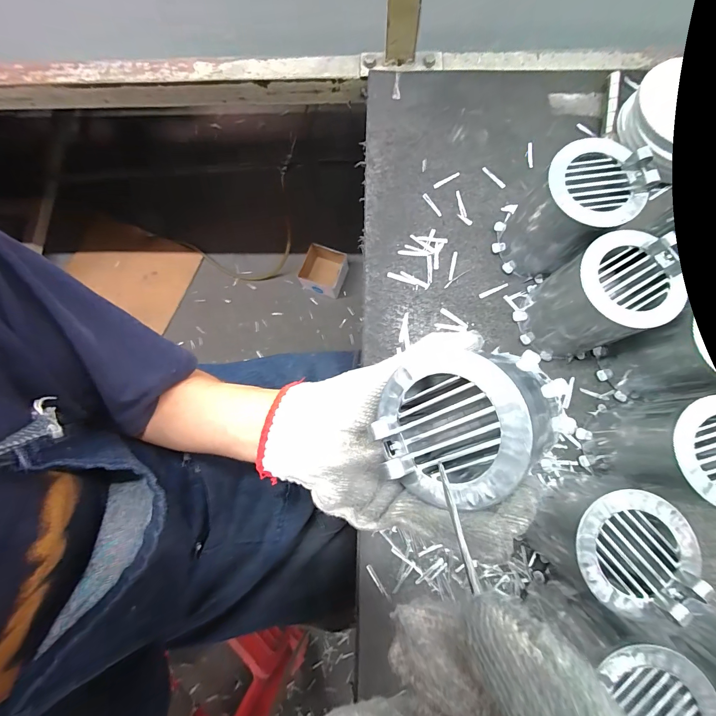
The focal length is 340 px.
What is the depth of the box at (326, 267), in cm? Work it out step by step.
Opposite edges: (331, 248), (316, 293)
Real span: about 16.4 cm
Span in the image = sqrt((331 - 316)^2 + (293 - 248)^2) = 47 px
Distance from the camera = focal length * real span / span in the image = 340 * 16.4 / 47 = 118.6 cm
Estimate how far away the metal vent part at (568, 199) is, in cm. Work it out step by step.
Opposite edges: (496, 251), (647, 151)
Real span: about 18.9 cm
Span in the image = sqrt((647 - 496)^2 + (251 - 151)^2) = 181 px
Distance from the camera = focal length * real span / span in the image = 340 * 18.9 / 181 = 35.5 cm
